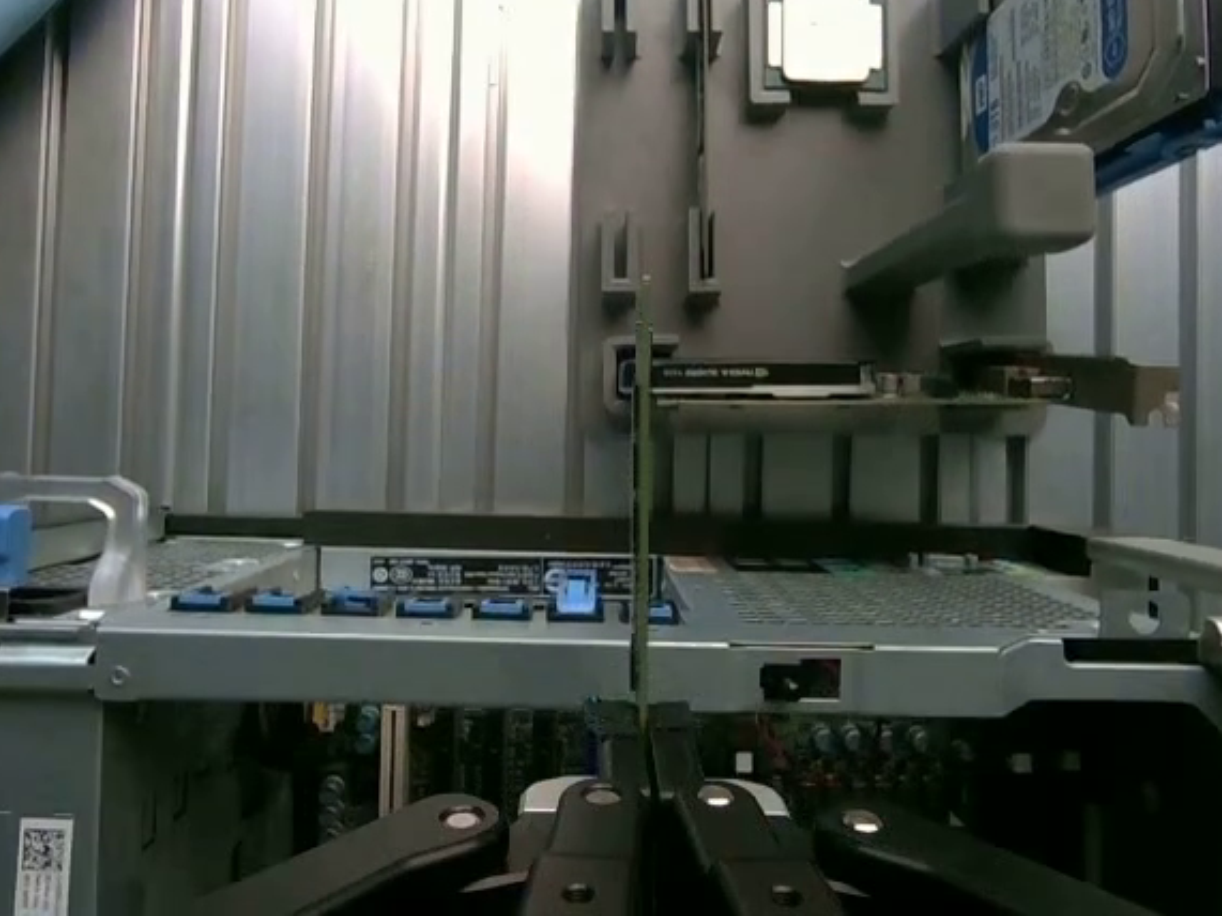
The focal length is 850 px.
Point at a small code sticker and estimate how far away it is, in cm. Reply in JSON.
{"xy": [43, 855], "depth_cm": 20.7}
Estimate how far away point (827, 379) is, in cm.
29.7
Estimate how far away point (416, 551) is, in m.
0.36
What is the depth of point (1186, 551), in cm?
28.5
